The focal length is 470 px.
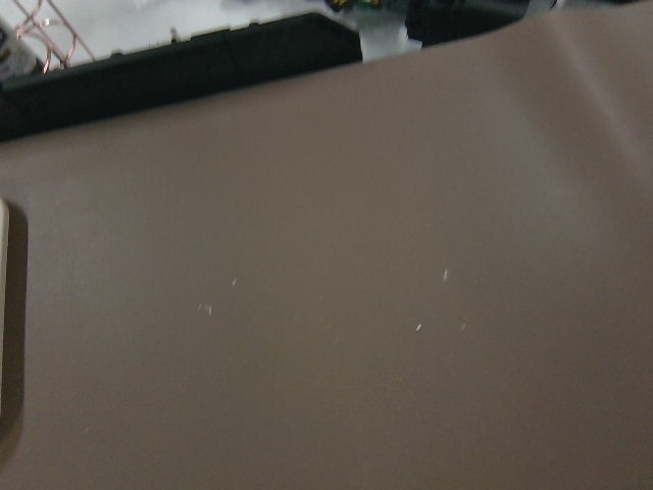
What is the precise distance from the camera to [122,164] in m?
0.396

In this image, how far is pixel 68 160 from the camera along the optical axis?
405 millimetres

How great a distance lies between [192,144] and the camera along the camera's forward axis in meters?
0.397

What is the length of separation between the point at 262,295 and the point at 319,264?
0.151ft

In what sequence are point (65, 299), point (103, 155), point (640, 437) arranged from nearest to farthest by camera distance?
point (640, 437) → point (65, 299) → point (103, 155)

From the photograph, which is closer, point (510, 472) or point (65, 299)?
point (510, 472)

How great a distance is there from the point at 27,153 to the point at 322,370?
325mm

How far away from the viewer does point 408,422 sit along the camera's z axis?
29.3 cm

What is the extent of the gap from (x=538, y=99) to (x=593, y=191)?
0.088 m

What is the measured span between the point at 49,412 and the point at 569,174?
40.3 cm

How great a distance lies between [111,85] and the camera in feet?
1.285

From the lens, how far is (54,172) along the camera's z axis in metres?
0.401

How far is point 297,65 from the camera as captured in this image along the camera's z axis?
0.403 metres

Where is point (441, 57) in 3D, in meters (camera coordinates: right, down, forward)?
(0.097, -0.162, 0.404)

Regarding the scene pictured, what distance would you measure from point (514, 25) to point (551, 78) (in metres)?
0.063

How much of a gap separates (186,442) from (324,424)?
3.54 inches

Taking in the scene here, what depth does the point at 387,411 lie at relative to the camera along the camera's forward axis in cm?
29.7

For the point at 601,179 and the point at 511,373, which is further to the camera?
the point at 601,179

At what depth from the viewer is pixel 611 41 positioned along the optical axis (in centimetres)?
38.8

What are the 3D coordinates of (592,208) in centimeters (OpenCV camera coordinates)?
(18.7, -2.8, 33.4)

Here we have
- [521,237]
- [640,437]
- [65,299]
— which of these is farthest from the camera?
[65,299]

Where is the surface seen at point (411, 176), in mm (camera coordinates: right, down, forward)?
(64, -54, 361)
